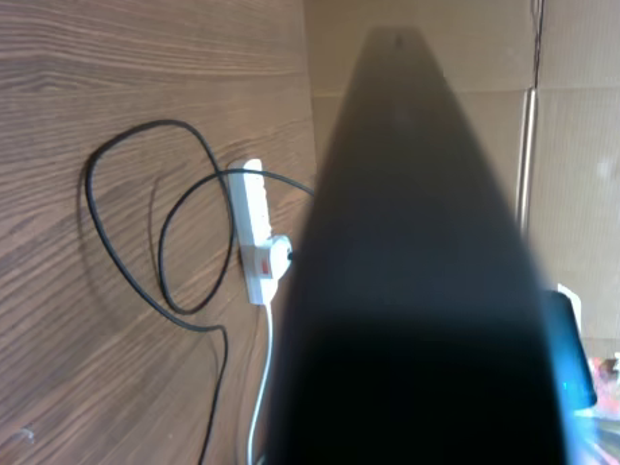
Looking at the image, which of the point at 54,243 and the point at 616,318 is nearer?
the point at 54,243

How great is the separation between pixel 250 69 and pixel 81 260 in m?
0.386

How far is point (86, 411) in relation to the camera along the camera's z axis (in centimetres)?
35.9

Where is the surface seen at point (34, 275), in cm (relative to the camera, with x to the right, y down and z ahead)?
(-18.5, 2.9, 31.6)

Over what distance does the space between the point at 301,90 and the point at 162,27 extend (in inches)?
16.90

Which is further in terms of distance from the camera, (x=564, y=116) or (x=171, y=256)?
(x=564, y=116)

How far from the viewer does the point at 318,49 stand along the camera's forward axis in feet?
2.853

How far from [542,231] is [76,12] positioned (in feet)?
2.799

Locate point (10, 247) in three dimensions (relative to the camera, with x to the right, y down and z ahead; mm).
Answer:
(-190, 10, 299)

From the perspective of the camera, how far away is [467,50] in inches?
31.11

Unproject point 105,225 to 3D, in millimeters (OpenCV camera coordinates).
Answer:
(-166, -5, 378)

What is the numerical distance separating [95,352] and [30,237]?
10.8 centimetres

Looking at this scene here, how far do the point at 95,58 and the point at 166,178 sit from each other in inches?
4.92

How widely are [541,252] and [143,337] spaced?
2.601ft

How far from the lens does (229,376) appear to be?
22.93 inches

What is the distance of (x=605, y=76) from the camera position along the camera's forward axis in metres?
0.739

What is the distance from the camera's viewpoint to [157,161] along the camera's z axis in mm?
439

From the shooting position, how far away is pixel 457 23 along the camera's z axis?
78.0cm

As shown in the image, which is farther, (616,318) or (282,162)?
(616,318)

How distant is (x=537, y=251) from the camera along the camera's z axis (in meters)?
0.883

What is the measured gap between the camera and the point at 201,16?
1.668 ft

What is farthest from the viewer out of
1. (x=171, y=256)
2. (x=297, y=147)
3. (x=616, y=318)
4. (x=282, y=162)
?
(x=616, y=318)

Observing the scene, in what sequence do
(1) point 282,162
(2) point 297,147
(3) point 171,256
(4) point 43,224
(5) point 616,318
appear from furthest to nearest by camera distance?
(5) point 616,318, (2) point 297,147, (1) point 282,162, (3) point 171,256, (4) point 43,224
